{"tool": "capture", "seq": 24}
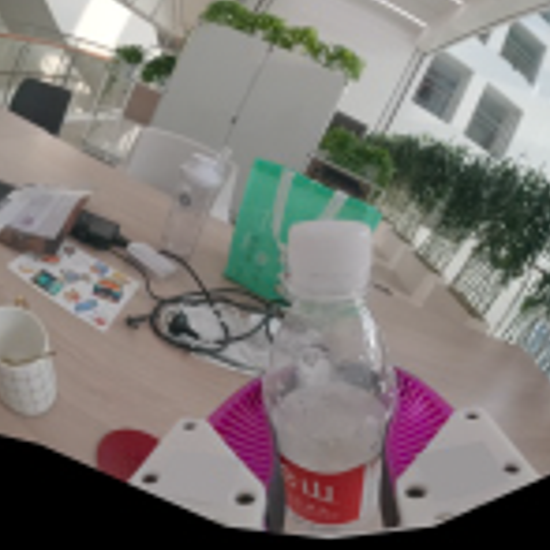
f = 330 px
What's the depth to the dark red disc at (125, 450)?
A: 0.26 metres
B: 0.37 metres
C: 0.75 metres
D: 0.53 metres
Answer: A
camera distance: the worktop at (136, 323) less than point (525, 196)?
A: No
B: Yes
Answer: B
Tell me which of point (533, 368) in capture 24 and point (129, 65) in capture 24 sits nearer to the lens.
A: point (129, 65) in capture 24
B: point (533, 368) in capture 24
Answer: B
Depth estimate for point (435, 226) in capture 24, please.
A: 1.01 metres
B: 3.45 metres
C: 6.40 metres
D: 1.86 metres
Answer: B
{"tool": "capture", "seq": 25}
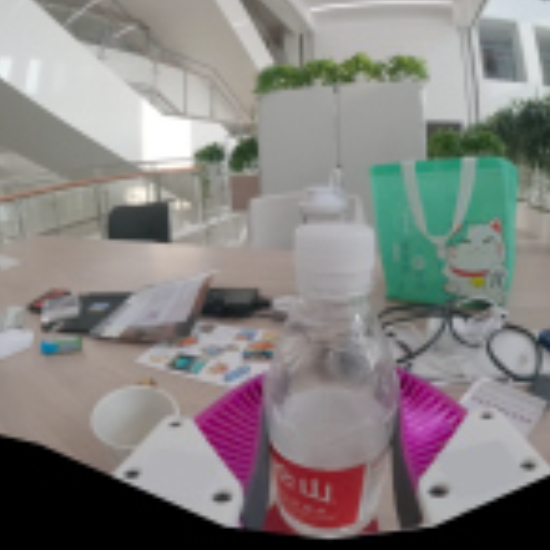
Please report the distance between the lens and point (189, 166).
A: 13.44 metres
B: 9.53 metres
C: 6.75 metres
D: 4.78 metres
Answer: D
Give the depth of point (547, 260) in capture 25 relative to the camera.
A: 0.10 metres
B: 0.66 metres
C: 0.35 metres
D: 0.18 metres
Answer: B
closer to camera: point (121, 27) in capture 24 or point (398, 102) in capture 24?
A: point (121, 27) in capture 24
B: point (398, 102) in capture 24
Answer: A
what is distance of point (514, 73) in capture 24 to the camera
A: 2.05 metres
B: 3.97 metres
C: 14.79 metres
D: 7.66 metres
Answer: B
